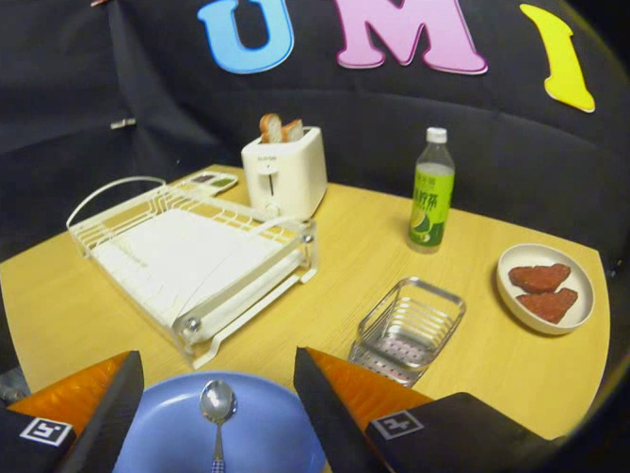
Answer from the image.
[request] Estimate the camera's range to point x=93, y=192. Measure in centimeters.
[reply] 87.4
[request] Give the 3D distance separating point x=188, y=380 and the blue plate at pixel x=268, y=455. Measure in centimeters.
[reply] 11.5
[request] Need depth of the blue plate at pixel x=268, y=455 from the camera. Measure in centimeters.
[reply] 20.2
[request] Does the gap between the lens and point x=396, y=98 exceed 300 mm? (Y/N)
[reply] Y
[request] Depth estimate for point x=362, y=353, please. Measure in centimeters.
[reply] 25.3
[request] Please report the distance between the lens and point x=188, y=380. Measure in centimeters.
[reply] 24.5
